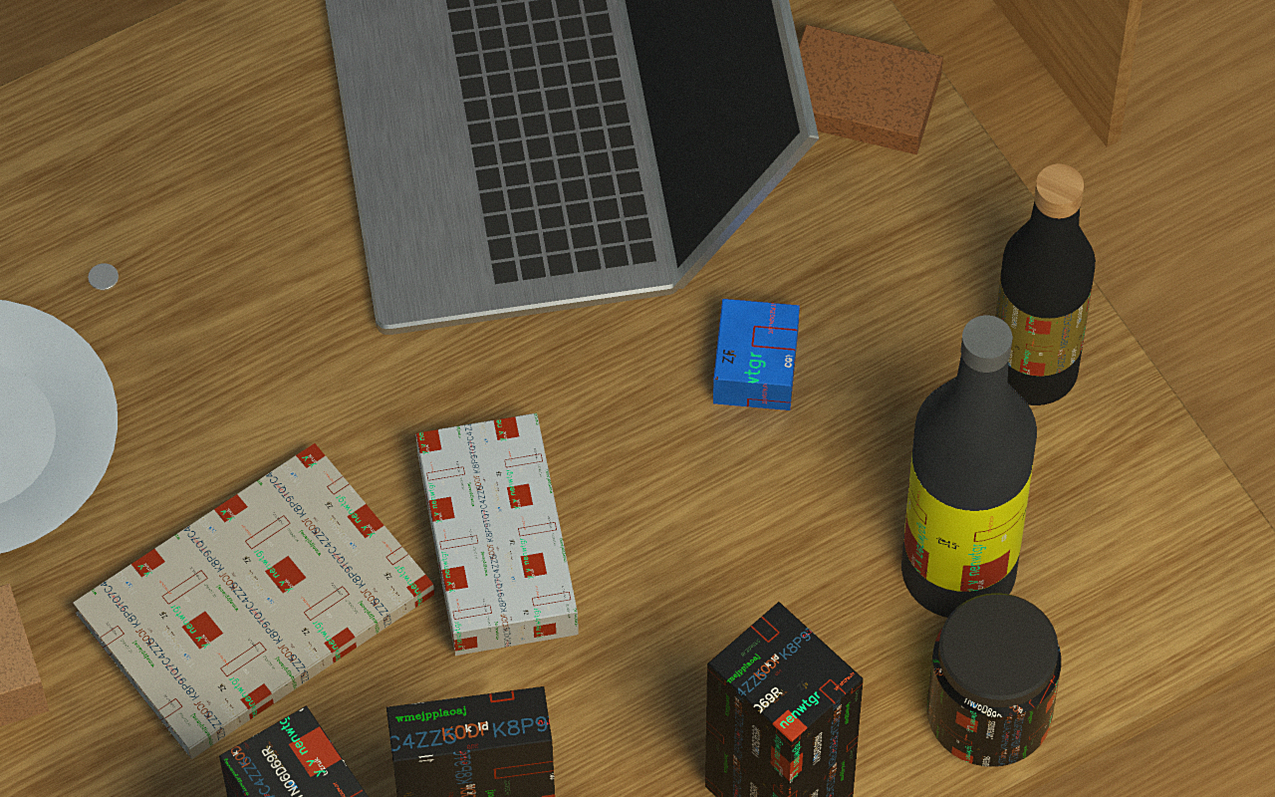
> What's the minimum gripper opening that fits around the box at (496, 534)?
A) 0.08 m
B) 0.18 m
C) 0.02 m
D) 0.04 m
A
> What is the longest measurement of the box at (496, 534)?
A) 0.15 m
B) 0.08 m
A
> Measure the straight-line distance from the coin at (103, 277) to the bottle at (1047, 290).
A) 0.65 m
B) 1.40 m
A
